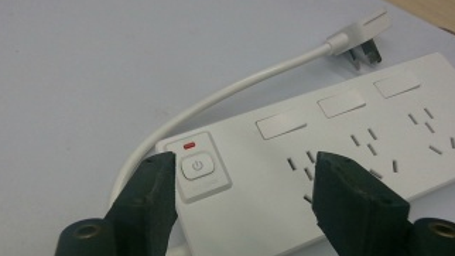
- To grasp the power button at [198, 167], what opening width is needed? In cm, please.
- Best guess: 1.7 cm.
